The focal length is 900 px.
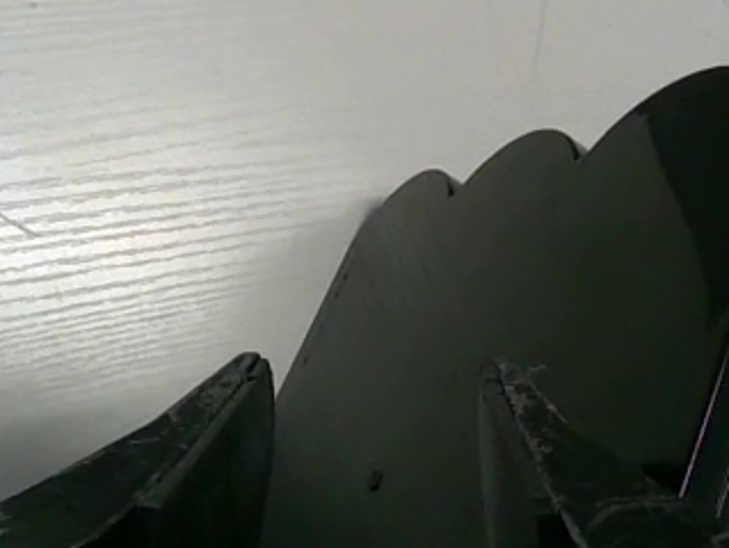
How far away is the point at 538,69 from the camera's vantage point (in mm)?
353

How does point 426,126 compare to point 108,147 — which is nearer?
point 108,147

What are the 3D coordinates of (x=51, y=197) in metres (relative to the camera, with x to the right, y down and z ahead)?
(-0.093, -0.023, 0.272)

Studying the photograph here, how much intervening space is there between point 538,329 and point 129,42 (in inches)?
6.90

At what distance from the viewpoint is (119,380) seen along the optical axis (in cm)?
27.7

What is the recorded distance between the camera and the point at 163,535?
83 mm

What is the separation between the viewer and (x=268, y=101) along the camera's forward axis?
30.4cm

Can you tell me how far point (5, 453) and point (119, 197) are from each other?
3.24 inches

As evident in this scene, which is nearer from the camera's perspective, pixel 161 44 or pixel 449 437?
pixel 449 437

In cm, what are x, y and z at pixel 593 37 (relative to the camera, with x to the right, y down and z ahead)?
(9.4, -9.7, 36.6)

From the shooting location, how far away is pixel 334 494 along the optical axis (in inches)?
8.16

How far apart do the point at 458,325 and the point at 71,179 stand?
0.136 m

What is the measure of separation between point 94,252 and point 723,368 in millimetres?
200

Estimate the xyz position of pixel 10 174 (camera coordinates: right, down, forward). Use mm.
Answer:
(-104, -29, 268)

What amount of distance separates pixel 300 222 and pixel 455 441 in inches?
5.67

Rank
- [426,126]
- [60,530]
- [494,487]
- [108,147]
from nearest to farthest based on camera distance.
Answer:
[60,530], [494,487], [108,147], [426,126]

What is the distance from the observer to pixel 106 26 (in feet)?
0.928

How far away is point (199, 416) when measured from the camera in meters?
0.112

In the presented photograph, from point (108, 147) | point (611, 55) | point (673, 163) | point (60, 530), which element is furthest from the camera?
point (611, 55)

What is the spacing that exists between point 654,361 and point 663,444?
0.016m

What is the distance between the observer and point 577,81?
36.0 cm

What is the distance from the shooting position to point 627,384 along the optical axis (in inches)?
5.66

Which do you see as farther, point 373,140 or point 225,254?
point 373,140
